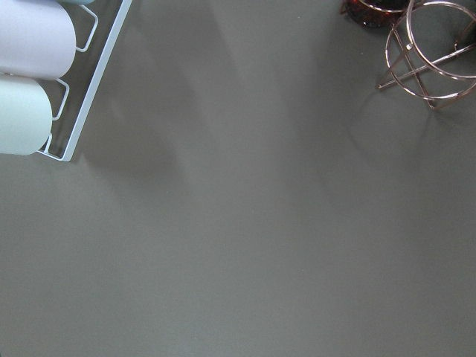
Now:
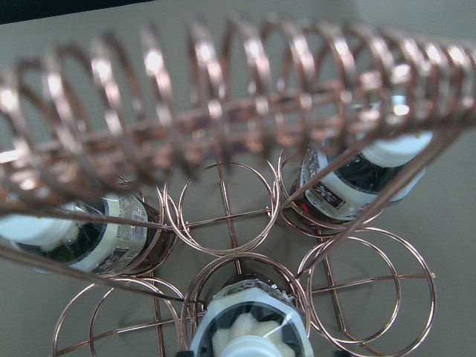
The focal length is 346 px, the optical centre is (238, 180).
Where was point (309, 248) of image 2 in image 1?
out of view
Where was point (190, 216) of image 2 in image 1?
out of view
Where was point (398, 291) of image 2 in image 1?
out of view
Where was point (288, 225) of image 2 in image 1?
out of view
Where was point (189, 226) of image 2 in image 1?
out of view
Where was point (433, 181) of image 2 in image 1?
out of view
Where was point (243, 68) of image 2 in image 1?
out of view
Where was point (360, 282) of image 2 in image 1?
out of view
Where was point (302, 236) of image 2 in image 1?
out of view
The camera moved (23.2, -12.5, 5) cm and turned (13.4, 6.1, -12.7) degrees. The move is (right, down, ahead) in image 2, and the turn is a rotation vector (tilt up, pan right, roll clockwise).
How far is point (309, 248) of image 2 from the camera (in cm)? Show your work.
Same point in image 1: out of view, so can't triangulate
Depth by eye: about 35.8 cm
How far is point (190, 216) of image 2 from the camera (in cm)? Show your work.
Same point in image 1: out of view, so can't triangulate
Depth by eye: about 37.1 cm
